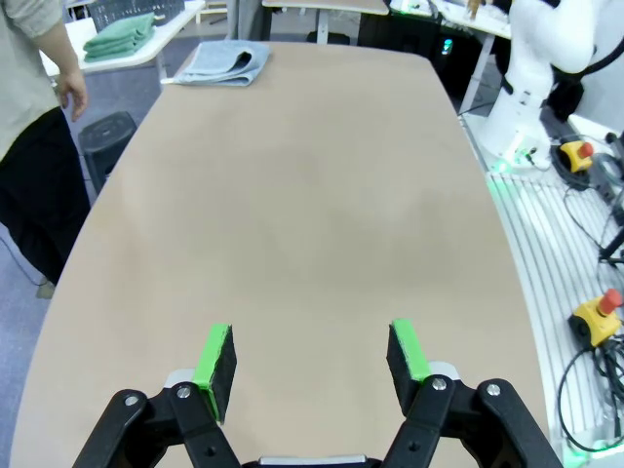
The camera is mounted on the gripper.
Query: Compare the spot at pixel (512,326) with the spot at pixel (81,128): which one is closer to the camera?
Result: Out of the spot at pixel (512,326) and the spot at pixel (81,128), closest to the camera is the spot at pixel (512,326).
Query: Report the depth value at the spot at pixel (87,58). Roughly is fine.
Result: Measured from the camera, the spot at pixel (87,58) is 77 cm away.
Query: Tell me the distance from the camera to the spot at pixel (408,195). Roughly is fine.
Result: The spot at pixel (408,195) sits 49 cm from the camera.
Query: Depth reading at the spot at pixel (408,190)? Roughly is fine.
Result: The estimated depth of the spot at pixel (408,190) from the camera is 50 cm.
